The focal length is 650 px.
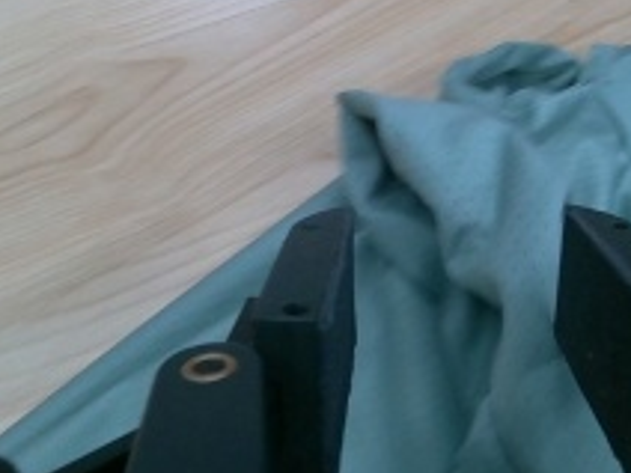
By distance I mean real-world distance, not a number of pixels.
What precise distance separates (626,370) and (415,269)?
0.086m

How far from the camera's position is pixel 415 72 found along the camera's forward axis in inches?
7.88

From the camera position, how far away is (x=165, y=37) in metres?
0.196

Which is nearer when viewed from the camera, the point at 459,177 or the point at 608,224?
the point at 608,224

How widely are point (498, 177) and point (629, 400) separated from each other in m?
0.086

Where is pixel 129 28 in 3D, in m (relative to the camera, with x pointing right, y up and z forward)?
(-0.054, 0.062, 0.196)

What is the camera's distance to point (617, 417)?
7.8cm

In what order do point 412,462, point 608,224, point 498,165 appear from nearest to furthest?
1. point 608,224
2. point 412,462
3. point 498,165

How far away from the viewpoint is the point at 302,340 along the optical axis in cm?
7.3

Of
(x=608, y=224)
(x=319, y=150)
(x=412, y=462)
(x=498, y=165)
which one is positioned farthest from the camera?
(x=319, y=150)

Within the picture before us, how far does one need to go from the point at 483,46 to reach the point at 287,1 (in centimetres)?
6.6

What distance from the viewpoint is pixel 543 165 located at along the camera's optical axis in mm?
156

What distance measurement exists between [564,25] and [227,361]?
196 mm

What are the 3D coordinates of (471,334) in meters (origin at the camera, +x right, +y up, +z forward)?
(0.037, -0.023, 0.151)

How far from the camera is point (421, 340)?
15.1 cm

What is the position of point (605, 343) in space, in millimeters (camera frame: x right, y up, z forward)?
(39, -14, 83)

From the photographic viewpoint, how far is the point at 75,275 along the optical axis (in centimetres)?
16.1

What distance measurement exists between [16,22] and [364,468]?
0.156 m

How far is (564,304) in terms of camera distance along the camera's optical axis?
0.334 ft

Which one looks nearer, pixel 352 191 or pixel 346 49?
pixel 352 191

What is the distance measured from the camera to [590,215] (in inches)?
3.75

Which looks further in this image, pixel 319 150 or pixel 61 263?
pixel 319 150

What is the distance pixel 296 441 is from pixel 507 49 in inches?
6.29
